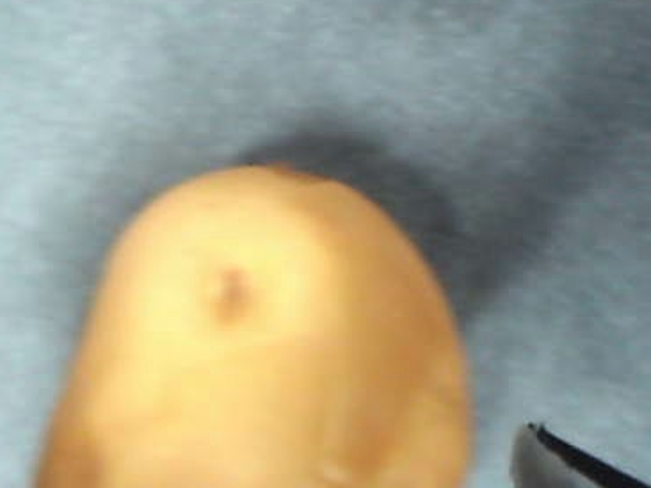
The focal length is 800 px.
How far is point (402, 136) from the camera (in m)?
0.144
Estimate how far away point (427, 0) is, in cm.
14.0
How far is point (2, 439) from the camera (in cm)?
15.9
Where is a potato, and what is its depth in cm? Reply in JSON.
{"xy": [248, 431], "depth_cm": 9.9}
